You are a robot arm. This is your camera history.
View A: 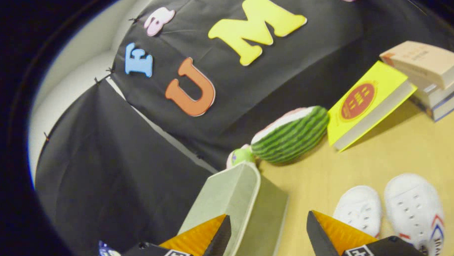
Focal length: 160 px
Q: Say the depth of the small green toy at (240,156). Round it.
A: Roughly 0.60 metres.
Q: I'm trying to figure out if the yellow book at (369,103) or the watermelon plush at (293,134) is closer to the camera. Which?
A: The yellow book.
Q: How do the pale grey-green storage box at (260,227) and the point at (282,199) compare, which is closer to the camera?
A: The pale grey-green storage box at (260,227).
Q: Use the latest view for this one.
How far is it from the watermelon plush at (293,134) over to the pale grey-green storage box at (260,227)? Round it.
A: Roughly 0.29 metres.
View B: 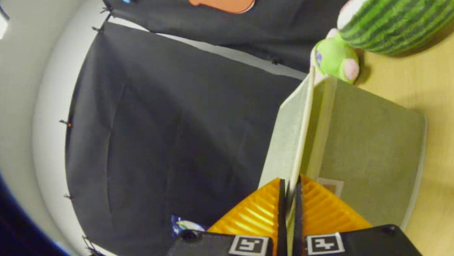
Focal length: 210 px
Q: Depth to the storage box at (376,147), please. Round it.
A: Roughly 0.16 metres.
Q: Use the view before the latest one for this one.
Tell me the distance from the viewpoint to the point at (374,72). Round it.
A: Roughly 0.27 metres.
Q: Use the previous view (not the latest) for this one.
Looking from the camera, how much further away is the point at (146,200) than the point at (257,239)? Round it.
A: Roughly 0.60 metres.
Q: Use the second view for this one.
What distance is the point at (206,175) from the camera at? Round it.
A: Roughly 0.97 metres.
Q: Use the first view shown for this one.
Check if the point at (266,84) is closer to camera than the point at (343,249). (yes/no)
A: No.
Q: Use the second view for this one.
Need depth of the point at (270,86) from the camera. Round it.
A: Roughly 0.98 metres.
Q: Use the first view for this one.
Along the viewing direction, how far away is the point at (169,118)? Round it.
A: Roughly 1.06 metres.
